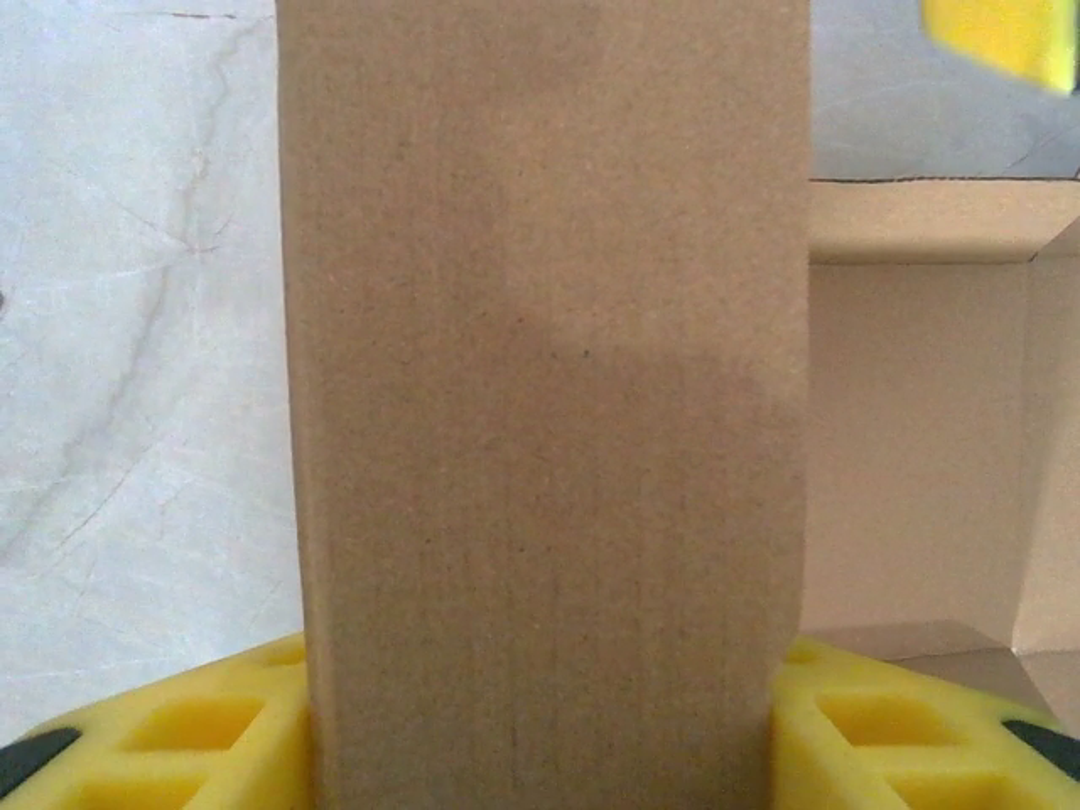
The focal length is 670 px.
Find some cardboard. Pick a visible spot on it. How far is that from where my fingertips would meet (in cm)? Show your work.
Where the fingertips would meet: at (536, 657), depth ≈ 9.3 cm
Cardboard: at (545, 198), depth ≈ 5.5 cm
Forward = object depth - fingertip depth = 5.5 - 9.3 = -3.8 cm
Right of the fingertips ≈ 0.0 cm
Down from the fingertips ≈ -5.3 cm
Straight-line distance = sqrt(forward^2 + right^2 + down^2) = sqrt((-3.8)^2 + 0.0^2 + (-5.3)^2) = 6.5 cm
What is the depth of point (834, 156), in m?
0.223
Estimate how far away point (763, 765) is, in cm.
6.9
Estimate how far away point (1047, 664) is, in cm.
24.0
